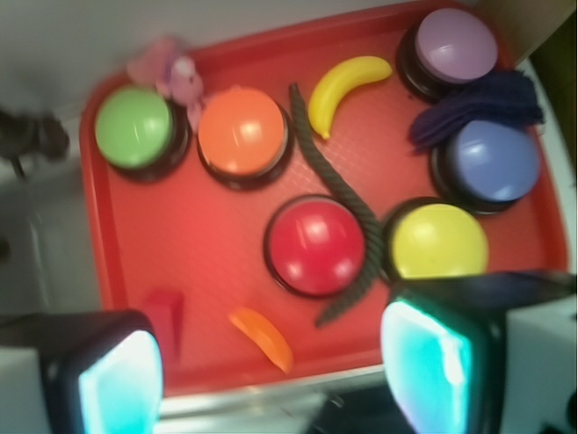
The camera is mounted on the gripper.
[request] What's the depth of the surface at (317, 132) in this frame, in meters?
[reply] 0.259 m.
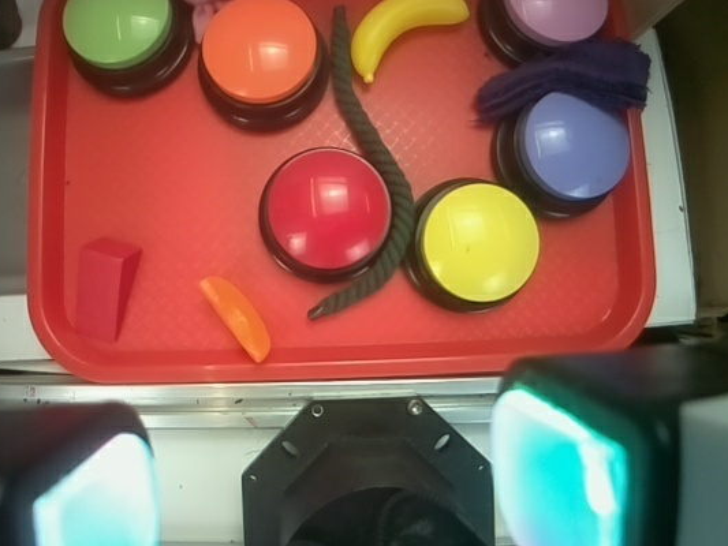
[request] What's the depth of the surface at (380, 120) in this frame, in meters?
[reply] 0.306 m.
